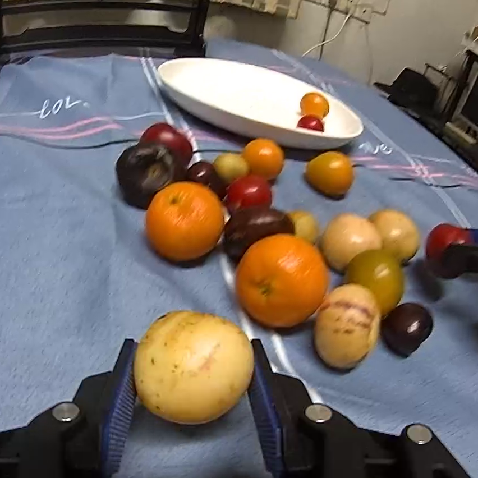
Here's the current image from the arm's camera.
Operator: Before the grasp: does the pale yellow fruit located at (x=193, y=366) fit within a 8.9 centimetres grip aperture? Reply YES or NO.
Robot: YES
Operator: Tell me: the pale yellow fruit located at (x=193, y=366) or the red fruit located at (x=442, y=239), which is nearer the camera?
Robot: pale yellow fruit
